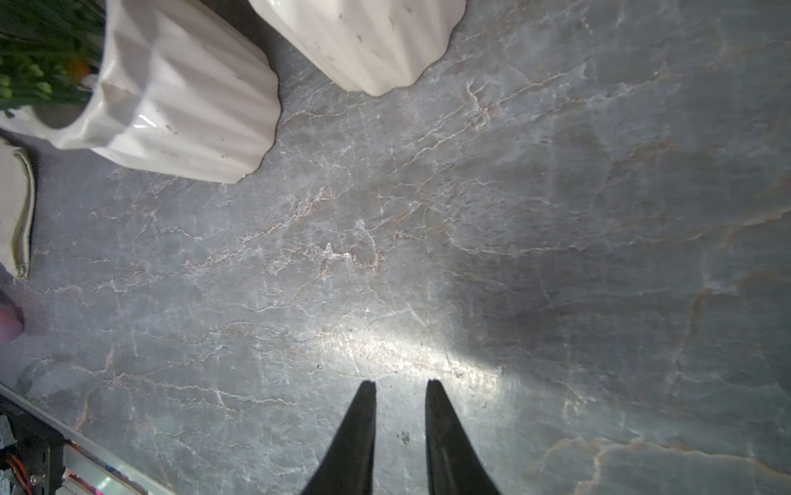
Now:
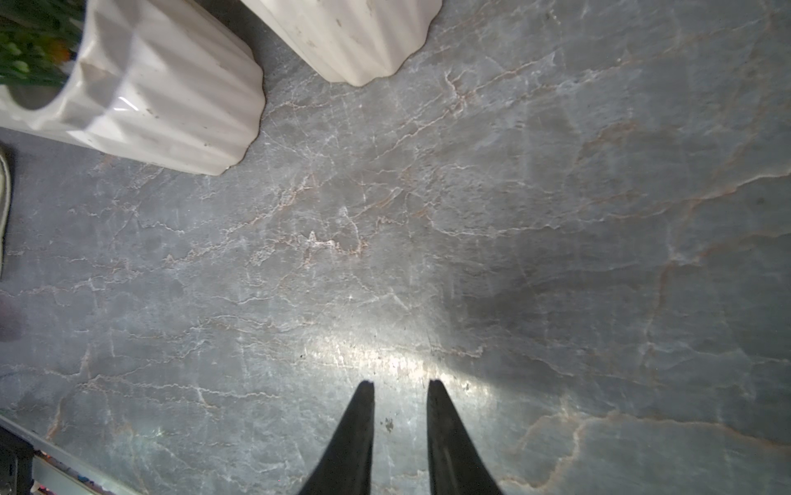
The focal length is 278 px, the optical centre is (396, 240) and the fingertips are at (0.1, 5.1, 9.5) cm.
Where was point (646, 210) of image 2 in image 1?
[680, 235]
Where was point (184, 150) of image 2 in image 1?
[202, 162]
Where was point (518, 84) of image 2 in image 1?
[544, 97]
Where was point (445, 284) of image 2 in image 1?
[464, 302]
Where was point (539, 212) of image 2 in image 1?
[564, 232]
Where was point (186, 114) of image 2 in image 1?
[203, 128]
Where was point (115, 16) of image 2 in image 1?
[134, 35]
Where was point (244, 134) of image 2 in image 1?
[260, 144]
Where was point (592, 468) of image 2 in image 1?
[613, 493]
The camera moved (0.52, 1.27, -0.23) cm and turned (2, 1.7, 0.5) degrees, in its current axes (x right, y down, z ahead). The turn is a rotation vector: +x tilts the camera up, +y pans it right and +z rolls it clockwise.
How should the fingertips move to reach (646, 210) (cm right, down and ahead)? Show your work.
In image 1: (680, 235)
Lens distortion: small
With the camera's turn undone = (680, 235) rotated by (-2, -1.7, -0.5) degrees = (664, 242)
Disparity in y = 242 - 210 = 32 px
Pixels from centre = 242 - 240 = 2 px
Depth = (focal length · move down - pixels from centre · move ahead) / disparity = (278 · 1.27 - 2 · (-0.23)) / 32 = (353.06 - (-0.46)) / 32 = 353.52 / 32 = 11.0 cm
Right of the camera = (x - centre x) · depth / focal length = (646 - 396) · 11.0 / 278 = 9.9 cm
Down from the camera = (y - centre y) · depth / focal length = (210 - 240) · 11.0 / 278 = -1.2 cm
Offset = (right, down, depth) - fingertips = (9.9, -1.2, 11.0) - (0.1, 5.1, 9.5) = (9.8, -6.3, 1.5) cm
Between the fingers? no
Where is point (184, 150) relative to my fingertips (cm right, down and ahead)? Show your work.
In image 1: (202, 162)
Lens distortion: small
With the camera's turn undone = (202, 162) rotated by (-2, -1.7, -0.5) degrees = (191, 173)
Disparity in y = 173 - 150 = 23 px
Pixels from centre = 173 - 240 = -67 px
Depth = (focal length · move down - pixels from centre · move ahead) / disparity = (278 · 1.27 - (-67) · (-0.23)) / 23 = (353.06 - 15.41) / 23 = 337.65 / 23 = 14.7 cm
Right of the camera ≈ -11.3 cm
Down from the camera ≈ -4.4 cm
Offset = (right, down, depth) - fingertips = (-11.3, -4.4, 14.7) - (0.1, 5.1, 9.5) = (-11.4, -9.5, 5.2) cm
Between the fingers? no
